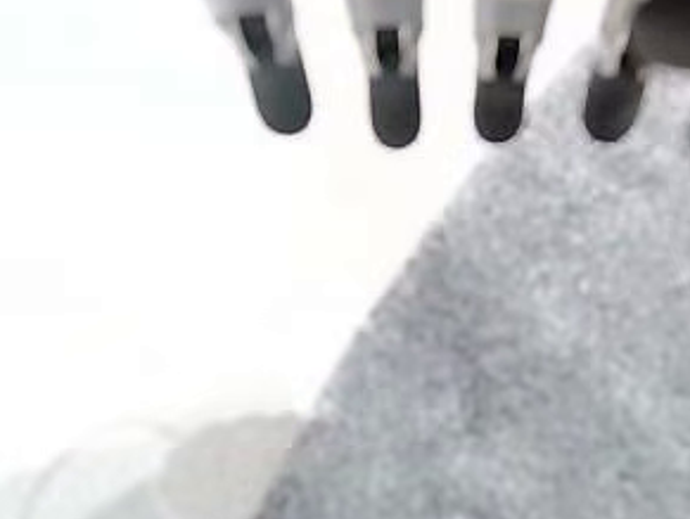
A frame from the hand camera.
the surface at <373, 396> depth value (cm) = 57.0
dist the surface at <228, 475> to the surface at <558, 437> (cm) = 25.1
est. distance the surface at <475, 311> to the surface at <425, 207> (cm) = 10.4
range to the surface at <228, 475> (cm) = 55.3
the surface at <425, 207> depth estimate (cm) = 63.8
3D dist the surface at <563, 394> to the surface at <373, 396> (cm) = 15.2
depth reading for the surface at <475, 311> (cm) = 59.8
